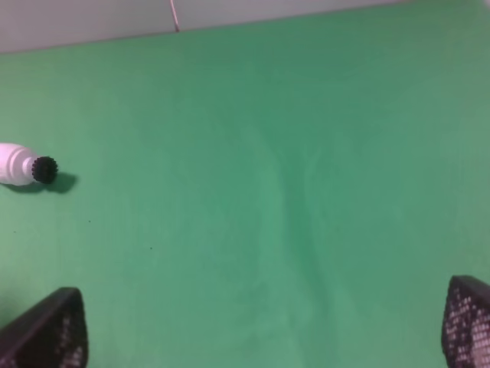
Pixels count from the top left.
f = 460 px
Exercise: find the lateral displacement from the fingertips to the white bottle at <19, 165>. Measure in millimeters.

221mm left.

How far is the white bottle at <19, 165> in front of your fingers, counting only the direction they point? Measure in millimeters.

328mm.

